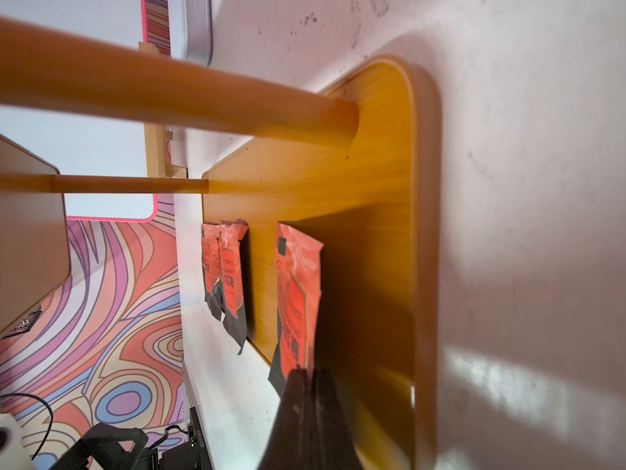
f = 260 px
Report the depth value at the point at (406, 446). Measure in metres. Roughly is fine.
0.08

Please estimate how far the point at (406, 446) lies from the point at (15, 435). Measure in metres. Roughly is fine.
0.37

Which is closer to the camera if you compare the point at (280, 255) and the point at (130, 53)?
point at (130, 53)

The point at (340, 427) or the point at (15, 435): which one is nearer the camera?
point at (340, 427)

Judging from the image, how far is the point at (280, 255) from the point at (54, 442), in metres? Roughly is fine.
0.91

The point at (428, 389) — depth, in metres? Roughly is fine.
0.08

